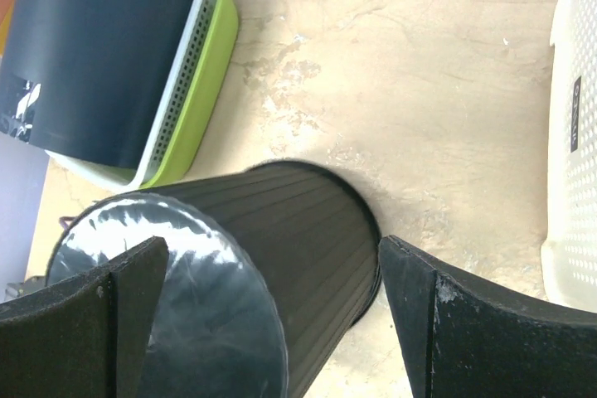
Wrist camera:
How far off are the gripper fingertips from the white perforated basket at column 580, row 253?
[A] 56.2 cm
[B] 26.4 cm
B
